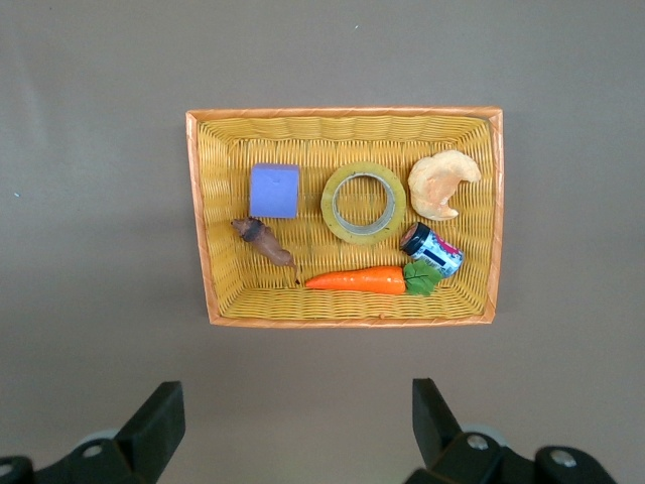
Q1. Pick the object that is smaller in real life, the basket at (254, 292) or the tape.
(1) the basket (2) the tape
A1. (2)

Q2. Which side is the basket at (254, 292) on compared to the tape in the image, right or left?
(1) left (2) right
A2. (1)

